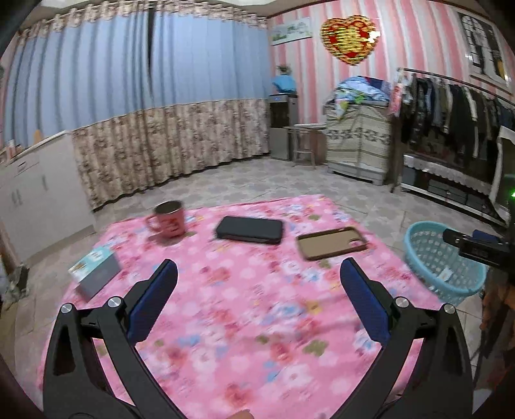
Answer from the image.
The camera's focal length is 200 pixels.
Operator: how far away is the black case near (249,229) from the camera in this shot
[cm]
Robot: 44.4 cm
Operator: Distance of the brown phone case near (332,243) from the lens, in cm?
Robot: 39.8 cm
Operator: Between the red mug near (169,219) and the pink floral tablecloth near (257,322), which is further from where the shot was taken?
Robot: The red mug
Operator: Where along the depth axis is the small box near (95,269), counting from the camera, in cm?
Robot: 27.5 cm
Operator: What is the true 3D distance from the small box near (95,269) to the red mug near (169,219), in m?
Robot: 0.206 m
